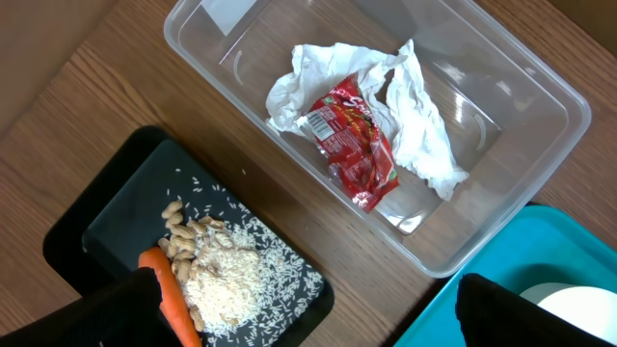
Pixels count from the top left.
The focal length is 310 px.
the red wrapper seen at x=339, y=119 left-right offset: Right by 0.03 meters
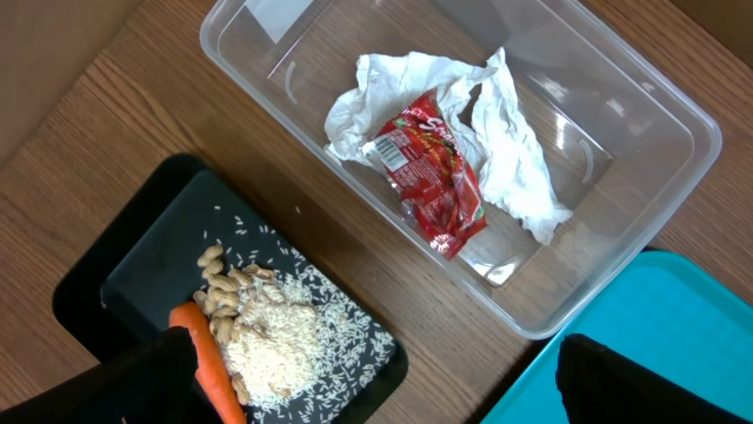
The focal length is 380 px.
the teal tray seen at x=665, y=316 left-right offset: Right by 0.25 meters
